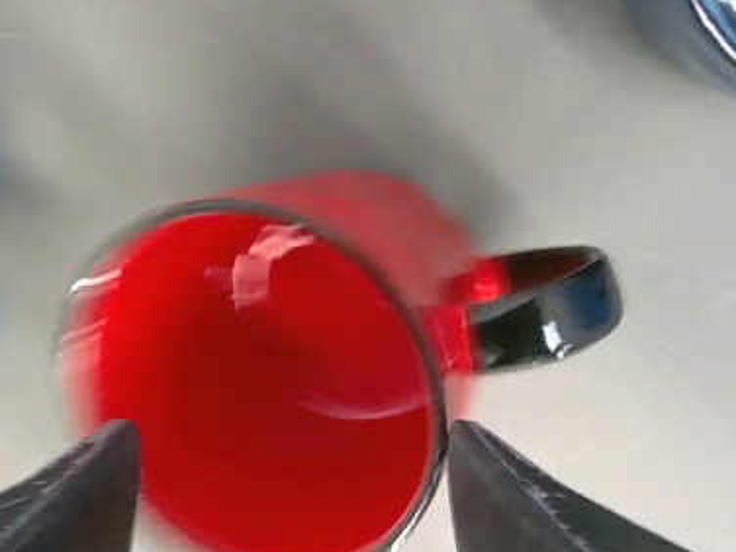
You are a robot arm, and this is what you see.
Q: What distance is the red mug near <276, 386> from the camera at?
1) 152 mm
2) 332 mm
3) 225 mm
A: 3) 225 mm
Q: depth from camera for the point at <261, 480>
1) 198 mm
2) 23 mm
3) 47 mm
4) 97 mm
A: 1) 198 mm
Q: Straight-line distance, the point at <261, 173> to the red mug near <276, 386>?
1) 68 mm
2) 130 mm
A: 1) 68 mm
Q: is the point at <331, 506> behind the table near <705, 445> depth-wise
1) No
2) Yes
A: 1) No
Q: How far into the scene is the point at <688, 247>, counting from the camera?
1) 229 mm
2) 155 mm
A: 1) 229 mm
Q: Is the point at <615, 472> farther from the camera than the point at <306, 535>?
1) No
2) Yes
A: 2) Yes
Q: The point at <541, 83> and the table near <705, 445>: distance?
1) 122 mm
2) 70 mm
3) 215 mm
4) 377 mm
A: 1) 122 mm
Q: Estimate the distance between the camera and the point at <261, 173>.
1) 131 mm
2) 244 mm
A: 2) 244 mm
